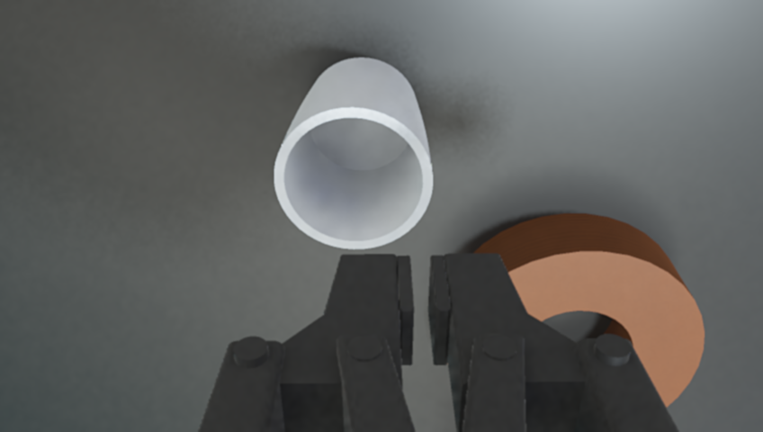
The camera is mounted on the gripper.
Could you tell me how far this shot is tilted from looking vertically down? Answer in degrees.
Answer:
30 deg
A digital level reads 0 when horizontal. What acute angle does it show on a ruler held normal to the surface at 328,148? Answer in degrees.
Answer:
90 deg
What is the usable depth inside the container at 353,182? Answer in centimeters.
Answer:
3.1 cm
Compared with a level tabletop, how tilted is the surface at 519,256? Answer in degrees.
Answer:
90 deg
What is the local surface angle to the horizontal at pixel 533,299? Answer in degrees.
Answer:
0 deg
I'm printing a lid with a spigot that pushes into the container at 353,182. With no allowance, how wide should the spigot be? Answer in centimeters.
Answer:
2.8 cm
